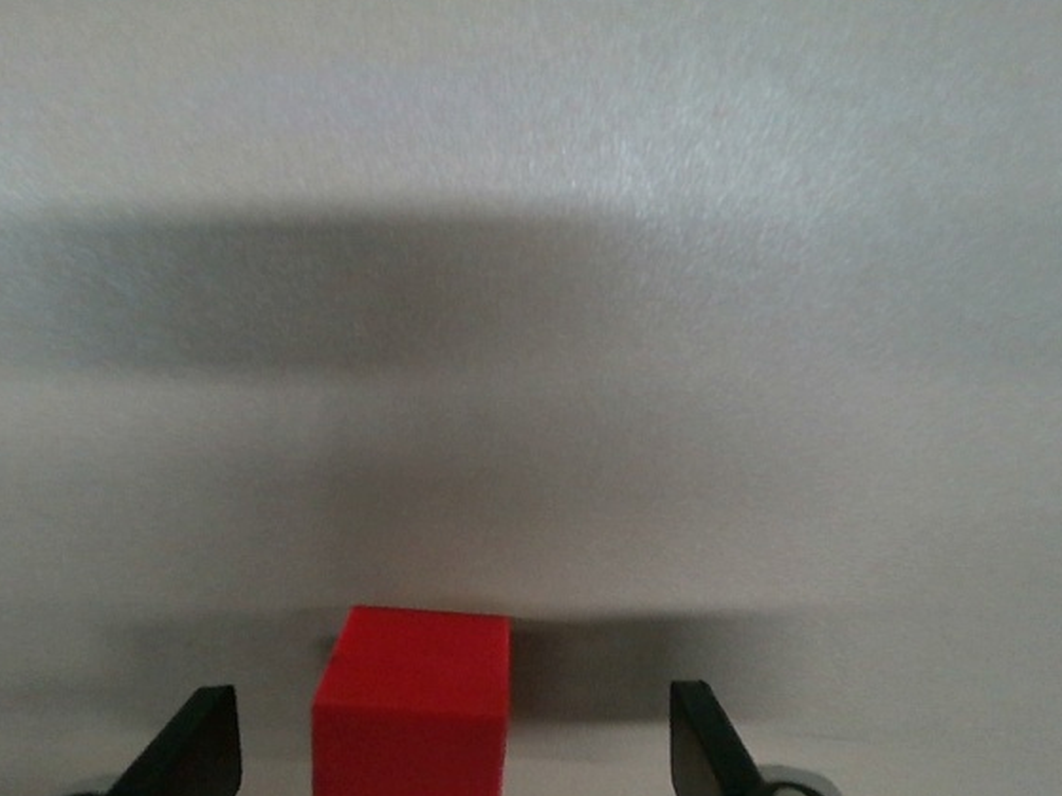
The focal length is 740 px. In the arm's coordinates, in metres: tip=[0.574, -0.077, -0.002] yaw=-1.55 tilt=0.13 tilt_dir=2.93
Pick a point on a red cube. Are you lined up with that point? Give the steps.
Red cube: pixel (412, 696)
Going straight down, the gripper lands at: (455, 696)
Offset right in the image ≈ -0.006 m
Offset up in the image ≈ 0.016 m
Image right, in the arm's axes = (cos(yaw), sin(yaw)) = (cos(-1.55), sin(-1.55)) = (0.021, -1.000)
Image up, in the arm's axes = (-sin(yaw), cos(yaw)) = (1.000, 0.021)
Move = offset right × image right + offset up × image up = -0.006 × (0.021, -1.000) + 0.016 × (1.000, 0.021) = (0.016, 0.006) m
Target = tip + move = (0.574, -0.077) + (0.016, 0.006) = (0.590, -0.071) m
Distance to move = √(0.016² + 0.006²) = 0.017 m
Lined up (within 0.02 m)? 0.017 < 0.02, so yes
